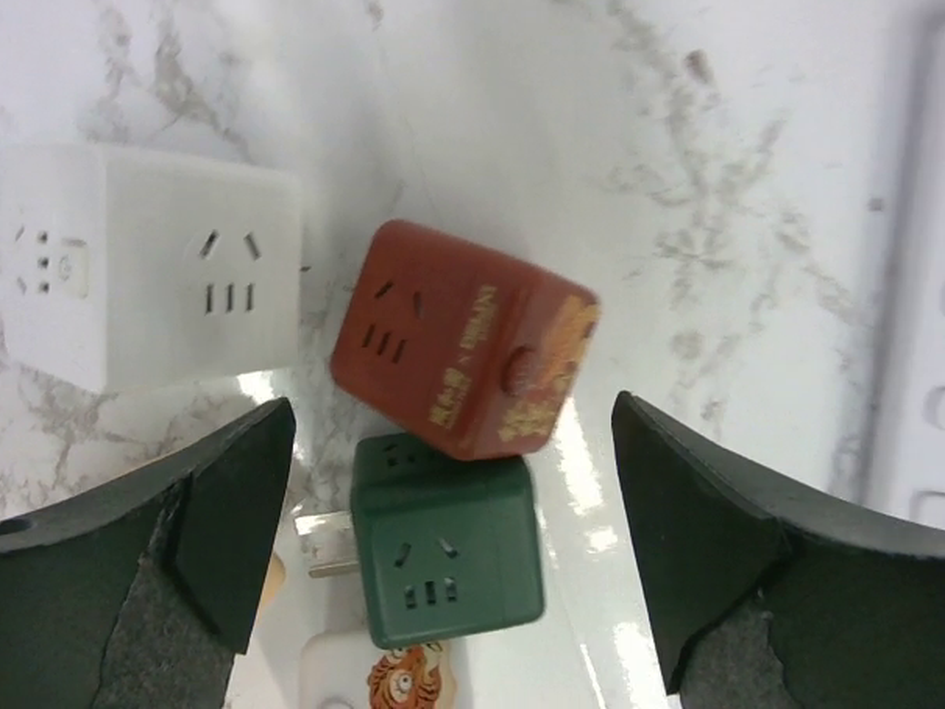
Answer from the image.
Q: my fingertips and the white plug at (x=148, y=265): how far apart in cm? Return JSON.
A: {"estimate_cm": 8.2}
